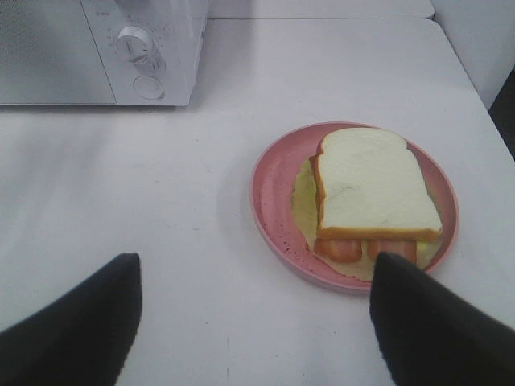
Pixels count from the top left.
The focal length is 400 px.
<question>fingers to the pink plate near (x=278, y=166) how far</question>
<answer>345 millimeters.</answer>
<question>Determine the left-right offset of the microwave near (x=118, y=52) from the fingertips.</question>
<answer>Left by 144 millimeters.</answer>
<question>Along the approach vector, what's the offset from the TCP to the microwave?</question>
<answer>363 millimeters.</answer>
